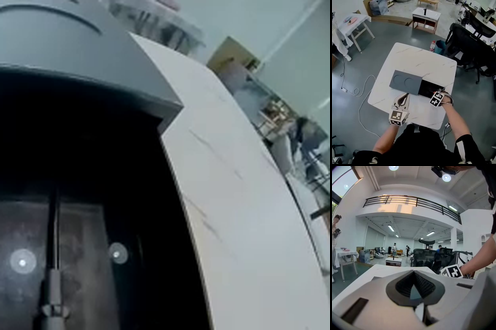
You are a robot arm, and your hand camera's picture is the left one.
[INFO] camera-nearest of the point at column 216, row 67 and the point at column 238, row 240: The point at column 238, row 240
[INFO] the point at column 192, row 186 depth: 276mm
[INFO] estimated depth of the point at column 200, row 200: 268mm
[INFO] est. distance the point at column 200, row 200 to the point at column 216, row 67: 3846mm
